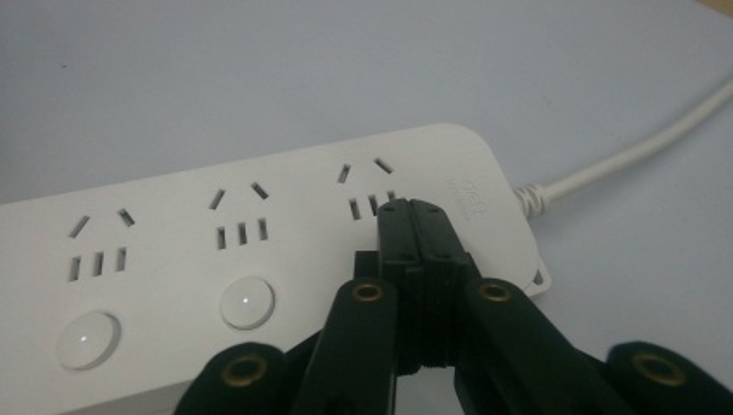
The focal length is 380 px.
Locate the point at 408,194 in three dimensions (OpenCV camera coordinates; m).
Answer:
(0.015, -0.005, 0.133)

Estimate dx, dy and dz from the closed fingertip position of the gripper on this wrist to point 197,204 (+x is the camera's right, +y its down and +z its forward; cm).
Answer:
(-6.7, -0.9, 1.6)

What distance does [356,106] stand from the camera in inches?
7.53

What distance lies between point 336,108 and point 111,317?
0.13 metres

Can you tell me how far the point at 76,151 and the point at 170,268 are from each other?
0.340 feet

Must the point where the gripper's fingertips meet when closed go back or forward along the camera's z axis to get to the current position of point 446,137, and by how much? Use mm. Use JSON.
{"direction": "forward", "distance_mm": 33}

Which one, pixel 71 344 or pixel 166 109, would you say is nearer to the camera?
pixel 71 344

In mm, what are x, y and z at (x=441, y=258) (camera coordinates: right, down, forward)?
(16, 11, 79)

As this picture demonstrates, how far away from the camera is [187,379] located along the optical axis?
102mm

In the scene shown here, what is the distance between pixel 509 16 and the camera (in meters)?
0.23

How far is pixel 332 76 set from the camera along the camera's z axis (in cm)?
20.1

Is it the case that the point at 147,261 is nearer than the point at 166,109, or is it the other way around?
the point at 147,261

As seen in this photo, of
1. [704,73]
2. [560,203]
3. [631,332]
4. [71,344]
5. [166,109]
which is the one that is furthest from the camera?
[704,73]

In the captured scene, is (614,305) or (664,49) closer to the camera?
(614,305)

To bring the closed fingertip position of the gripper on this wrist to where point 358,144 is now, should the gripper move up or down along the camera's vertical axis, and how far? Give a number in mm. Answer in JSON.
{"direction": "up", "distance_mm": 33}

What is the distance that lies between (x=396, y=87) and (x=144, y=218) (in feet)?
0.44

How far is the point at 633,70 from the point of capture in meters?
0.21

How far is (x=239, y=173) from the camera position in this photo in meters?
0.14

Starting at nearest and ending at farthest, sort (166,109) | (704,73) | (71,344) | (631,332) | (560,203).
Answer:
(71,344), (631,332), (560,203), (166,109), (704,73)

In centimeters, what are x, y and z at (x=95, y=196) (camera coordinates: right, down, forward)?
(-9.4, -0.4, 12.9)

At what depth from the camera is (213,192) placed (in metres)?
0.13

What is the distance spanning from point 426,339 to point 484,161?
8.2 centimetres

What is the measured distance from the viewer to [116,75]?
0.20 metres

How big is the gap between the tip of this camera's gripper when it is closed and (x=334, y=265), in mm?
22

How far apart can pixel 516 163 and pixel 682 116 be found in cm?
9.9

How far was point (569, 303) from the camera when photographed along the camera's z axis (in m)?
0.14

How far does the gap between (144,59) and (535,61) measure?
217 mm
